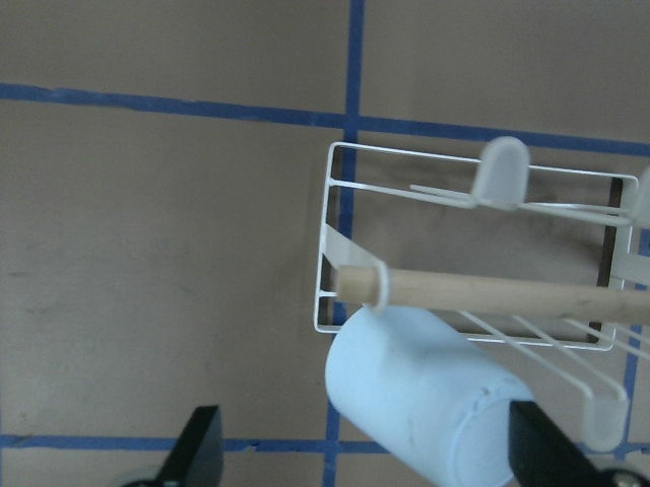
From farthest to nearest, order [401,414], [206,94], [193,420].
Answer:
[206,94] → [401,414] → [193,420]

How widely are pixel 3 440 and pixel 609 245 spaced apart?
0.465 m

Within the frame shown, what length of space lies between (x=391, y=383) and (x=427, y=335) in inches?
1.19

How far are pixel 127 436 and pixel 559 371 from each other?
0.327 meters

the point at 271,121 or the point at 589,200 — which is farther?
the point at 589,200

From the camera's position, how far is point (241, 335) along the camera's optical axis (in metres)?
0.338

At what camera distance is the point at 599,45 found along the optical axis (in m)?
0.342

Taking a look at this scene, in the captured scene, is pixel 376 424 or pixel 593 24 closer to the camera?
pixel 376 424

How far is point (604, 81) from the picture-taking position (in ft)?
1.134

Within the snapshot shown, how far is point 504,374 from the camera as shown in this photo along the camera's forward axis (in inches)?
7.89

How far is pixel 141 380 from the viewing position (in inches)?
13.13

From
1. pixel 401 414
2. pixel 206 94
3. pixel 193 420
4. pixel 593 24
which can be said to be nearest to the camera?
pixel 193 420

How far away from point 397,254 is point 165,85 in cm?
19.7

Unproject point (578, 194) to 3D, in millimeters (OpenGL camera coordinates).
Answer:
(188, 37, -353)

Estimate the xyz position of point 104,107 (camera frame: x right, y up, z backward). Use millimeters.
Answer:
(-147, 90, -311)

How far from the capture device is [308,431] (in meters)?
0.352

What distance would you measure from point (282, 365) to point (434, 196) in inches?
6.46

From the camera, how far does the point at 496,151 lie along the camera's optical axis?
179mm

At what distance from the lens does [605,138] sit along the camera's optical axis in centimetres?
35.1

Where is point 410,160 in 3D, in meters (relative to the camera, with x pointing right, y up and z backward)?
(0.060, 0.059, -0.336)

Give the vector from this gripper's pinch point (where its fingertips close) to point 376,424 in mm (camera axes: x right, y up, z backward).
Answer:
(12, -29, -65)

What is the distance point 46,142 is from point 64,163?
18 mm

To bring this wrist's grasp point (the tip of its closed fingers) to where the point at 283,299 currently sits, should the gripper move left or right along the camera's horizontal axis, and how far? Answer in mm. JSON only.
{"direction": "left", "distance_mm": 43}

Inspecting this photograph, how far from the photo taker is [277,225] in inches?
13.07

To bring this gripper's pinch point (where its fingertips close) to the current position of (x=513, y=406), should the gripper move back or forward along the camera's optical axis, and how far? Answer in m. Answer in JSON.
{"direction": "back", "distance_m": 0.019}

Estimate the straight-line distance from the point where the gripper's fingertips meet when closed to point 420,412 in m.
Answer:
0.053
